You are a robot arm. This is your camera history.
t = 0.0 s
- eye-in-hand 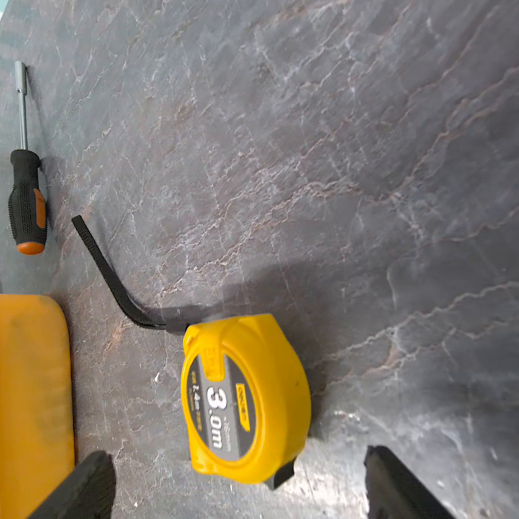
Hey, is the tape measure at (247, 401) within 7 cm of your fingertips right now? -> Yes
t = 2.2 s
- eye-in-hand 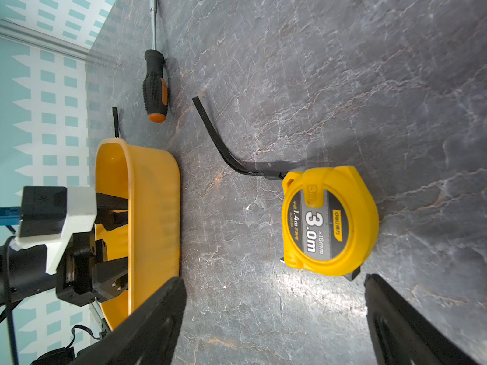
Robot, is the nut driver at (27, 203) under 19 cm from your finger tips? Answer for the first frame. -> No
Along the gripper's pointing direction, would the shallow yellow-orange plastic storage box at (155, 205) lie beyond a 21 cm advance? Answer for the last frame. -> No
